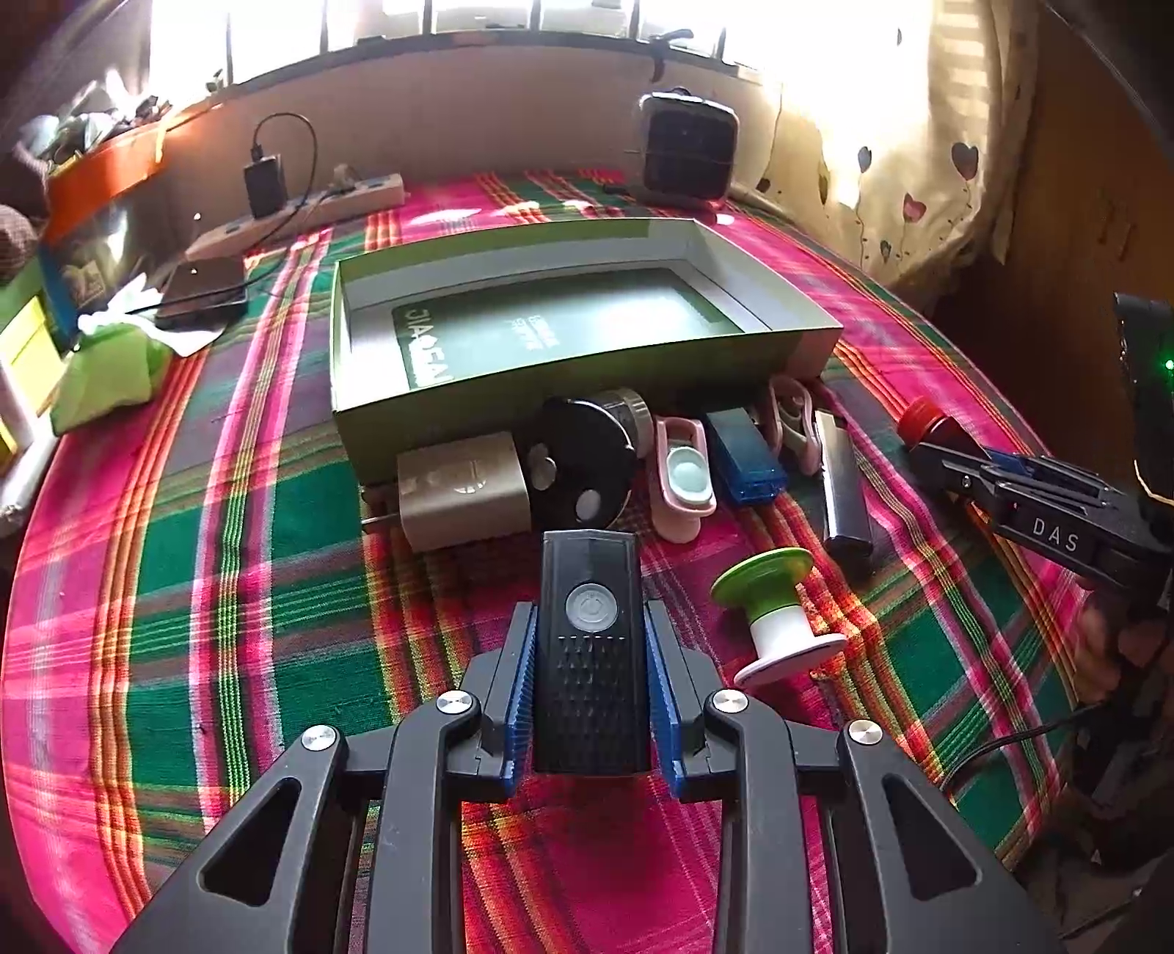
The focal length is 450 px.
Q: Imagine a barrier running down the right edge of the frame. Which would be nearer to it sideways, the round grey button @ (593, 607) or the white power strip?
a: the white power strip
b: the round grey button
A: b
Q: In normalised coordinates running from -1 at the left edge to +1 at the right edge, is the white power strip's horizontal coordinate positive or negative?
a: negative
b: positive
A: a
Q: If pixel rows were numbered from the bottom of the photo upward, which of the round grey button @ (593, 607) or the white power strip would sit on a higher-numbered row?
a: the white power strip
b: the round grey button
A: a
